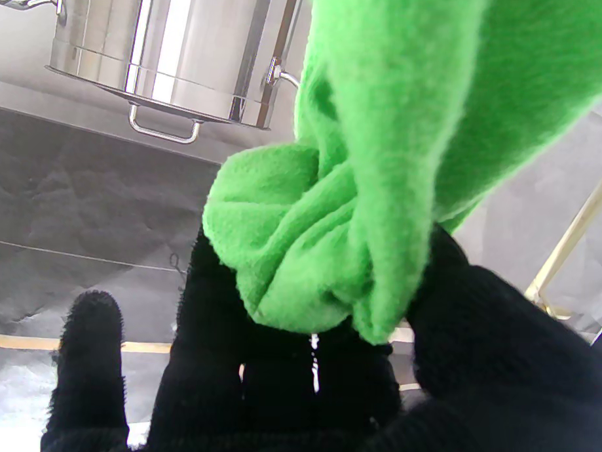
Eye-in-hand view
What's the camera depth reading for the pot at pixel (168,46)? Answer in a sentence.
The depth at the pot at pixel (168,46) is 17.1 in.

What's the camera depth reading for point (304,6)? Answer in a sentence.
The depth at point (304,6) is 18.5 in.

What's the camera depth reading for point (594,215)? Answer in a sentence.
The depth at point (594,215) is 16.0 in.

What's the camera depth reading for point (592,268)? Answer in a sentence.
The depth at point (592,268) is 40.7 in.

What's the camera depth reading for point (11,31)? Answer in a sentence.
The depth at point (11,31) is 14.8 in.

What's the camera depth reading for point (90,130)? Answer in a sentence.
The depth at point (90,130) is 17.0 in.

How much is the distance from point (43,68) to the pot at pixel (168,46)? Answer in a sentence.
As the crow flies, point (43,68) to the pot at pixel (168,46) is 5.9 in.

